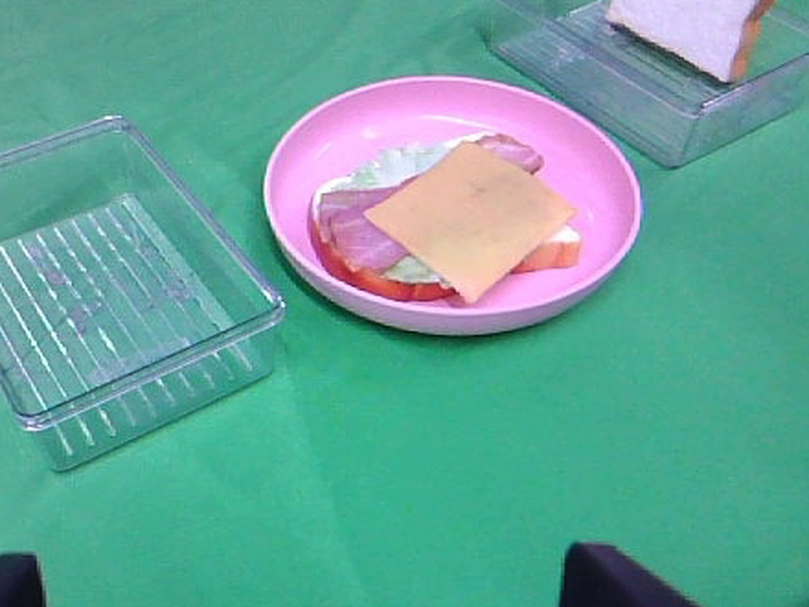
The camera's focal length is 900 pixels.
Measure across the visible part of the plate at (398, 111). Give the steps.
True size: about 21.0 cm
Edges: (265, 205), (640, 205)
Apparent size = 640 - 265 = 375 px
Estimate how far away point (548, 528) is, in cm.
40.8
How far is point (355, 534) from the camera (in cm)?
40.8
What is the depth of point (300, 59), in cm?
66.3
